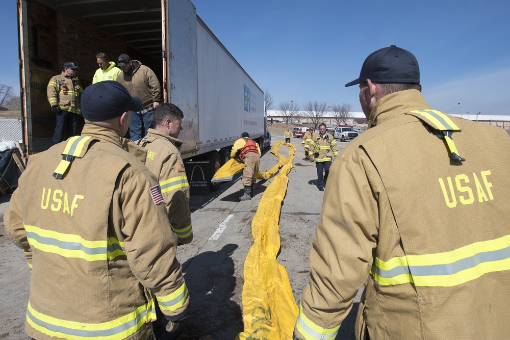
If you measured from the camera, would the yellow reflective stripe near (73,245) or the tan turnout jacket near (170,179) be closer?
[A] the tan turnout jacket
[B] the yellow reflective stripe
[B] the yellow reflective stripe
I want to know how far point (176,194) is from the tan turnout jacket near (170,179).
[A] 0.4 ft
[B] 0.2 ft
[A] 0.4 ft
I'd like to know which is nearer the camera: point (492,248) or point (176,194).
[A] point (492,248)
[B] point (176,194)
[A] point (492,248)
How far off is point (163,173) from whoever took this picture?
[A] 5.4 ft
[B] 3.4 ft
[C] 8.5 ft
[C] 8.5 ft
